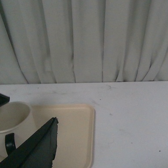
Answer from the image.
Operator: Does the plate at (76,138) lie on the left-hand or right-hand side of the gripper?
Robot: Left
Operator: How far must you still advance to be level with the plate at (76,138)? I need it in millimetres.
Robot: 210 mm
